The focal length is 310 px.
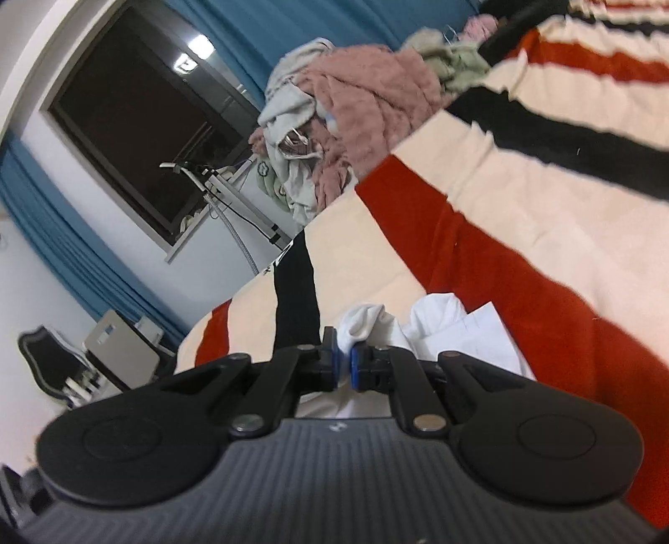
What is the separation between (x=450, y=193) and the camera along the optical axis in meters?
0.333

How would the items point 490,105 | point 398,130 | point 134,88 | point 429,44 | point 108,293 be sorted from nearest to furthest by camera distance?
point 490,105
point 398,130
point 429,44
point 134,88
point 108,293

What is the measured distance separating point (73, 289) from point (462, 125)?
7.063 ft

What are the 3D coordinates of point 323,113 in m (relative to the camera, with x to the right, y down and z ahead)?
(-0.057, -0.514, 1.002)

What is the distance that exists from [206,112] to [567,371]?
1819mm

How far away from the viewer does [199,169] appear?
4.093ft

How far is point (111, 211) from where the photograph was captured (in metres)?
1.461

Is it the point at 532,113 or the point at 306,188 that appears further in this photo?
the point at 306,188

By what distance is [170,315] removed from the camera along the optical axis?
5.567 ft

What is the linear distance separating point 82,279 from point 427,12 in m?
2.510

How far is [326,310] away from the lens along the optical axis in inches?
13.73

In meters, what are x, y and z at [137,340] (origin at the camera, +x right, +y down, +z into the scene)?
(-0.955, 0.381, 1.204)

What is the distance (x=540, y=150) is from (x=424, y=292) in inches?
8.46

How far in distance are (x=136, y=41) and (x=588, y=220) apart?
2126mm

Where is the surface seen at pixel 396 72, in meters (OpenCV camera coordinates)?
(0.191, -0.634, 0.898)

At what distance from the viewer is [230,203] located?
4.480ft

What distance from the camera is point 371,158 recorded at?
36.22 inches

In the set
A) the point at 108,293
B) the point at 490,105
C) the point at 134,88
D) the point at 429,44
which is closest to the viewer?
the point at 490,105

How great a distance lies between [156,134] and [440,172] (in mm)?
1702

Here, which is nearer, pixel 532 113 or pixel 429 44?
pixel 532 113

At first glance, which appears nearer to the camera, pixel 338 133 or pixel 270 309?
pixel 270 309

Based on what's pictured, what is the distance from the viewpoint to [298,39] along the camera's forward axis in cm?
122.4

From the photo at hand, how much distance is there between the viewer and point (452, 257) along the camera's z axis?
26.5cm
